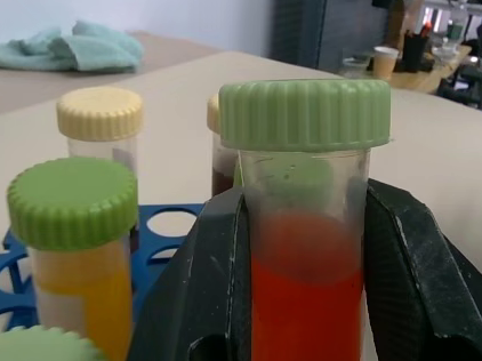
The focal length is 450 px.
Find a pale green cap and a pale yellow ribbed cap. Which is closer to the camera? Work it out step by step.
Pale green cap: at (289, 114), depth ≈ 7.6 cm
Pale yellow ribbed cap: at (94, 114), depth ≈ 16.9 cm
Compare the depths: 7.6 < 16.9
Closer: pale green cap
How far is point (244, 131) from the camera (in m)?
0.080
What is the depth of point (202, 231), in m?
0.077
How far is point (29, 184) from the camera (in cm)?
11.9
